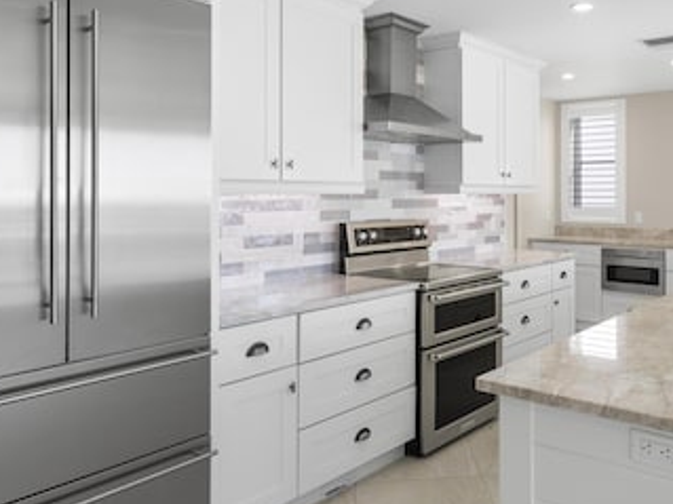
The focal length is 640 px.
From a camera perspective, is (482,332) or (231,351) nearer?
(231,351)

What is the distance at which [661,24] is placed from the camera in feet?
11.1

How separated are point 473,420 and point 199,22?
2512 millimetres

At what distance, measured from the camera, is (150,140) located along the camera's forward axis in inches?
82.5

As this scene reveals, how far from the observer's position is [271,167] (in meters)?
2.86

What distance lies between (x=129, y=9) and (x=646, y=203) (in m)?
4.92

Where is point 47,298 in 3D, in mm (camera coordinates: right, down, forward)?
(-764, 118, 1912)

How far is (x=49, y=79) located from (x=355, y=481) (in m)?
2.16

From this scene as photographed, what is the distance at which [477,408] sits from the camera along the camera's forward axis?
11.9 ft

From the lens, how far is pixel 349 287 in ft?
10.2

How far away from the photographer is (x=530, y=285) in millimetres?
4094

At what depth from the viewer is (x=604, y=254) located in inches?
209

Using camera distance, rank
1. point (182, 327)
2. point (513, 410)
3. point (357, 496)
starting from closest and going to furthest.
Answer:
1. point (513, 410)
2. point (182, 327)
3. point (357, 496)

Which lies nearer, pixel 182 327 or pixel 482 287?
pixel 182 327

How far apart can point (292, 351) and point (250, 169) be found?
2.53ft

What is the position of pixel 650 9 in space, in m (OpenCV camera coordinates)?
(1.67, -1.29, 3.12)

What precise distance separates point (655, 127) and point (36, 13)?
5.18m

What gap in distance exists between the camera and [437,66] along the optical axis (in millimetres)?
4011

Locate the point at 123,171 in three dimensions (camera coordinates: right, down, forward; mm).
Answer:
(-620, -246, 2041)

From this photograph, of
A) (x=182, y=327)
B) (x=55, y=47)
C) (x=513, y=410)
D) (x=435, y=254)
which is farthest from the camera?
(x=435, y=254)

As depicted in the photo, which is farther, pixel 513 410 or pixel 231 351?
pixel 231 351

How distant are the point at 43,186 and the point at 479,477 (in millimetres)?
2264

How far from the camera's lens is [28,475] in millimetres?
1925
